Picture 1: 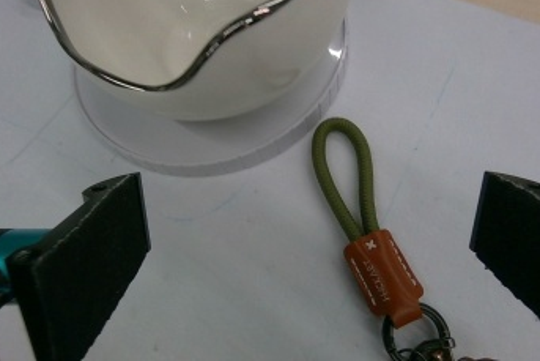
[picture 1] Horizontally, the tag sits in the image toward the right.
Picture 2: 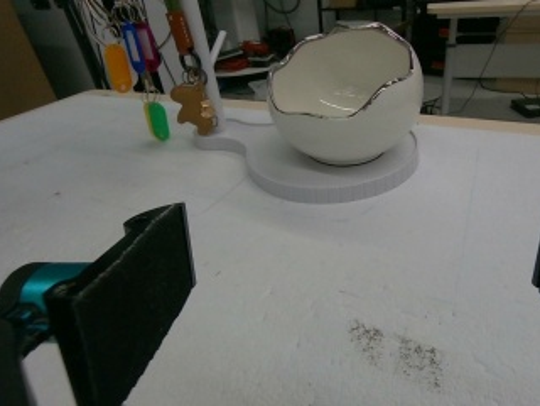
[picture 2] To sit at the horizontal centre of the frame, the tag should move right.
